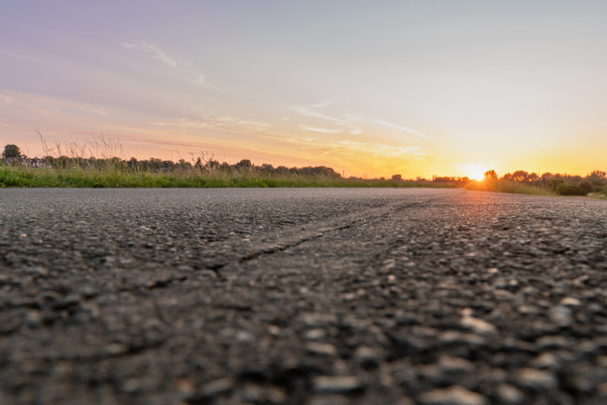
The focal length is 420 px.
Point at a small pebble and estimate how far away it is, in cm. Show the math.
Position in the image: (336, 384)
Opposite edges: (313, 384), (361, 384)
Size in pixels = 361 - 313 = 48 px
Actual size: about 1.1 cm
Distance = focal length * actual size / size in pixels = 420 * 1.1 / 48 = 9.6 cm
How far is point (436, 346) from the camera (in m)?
0.10
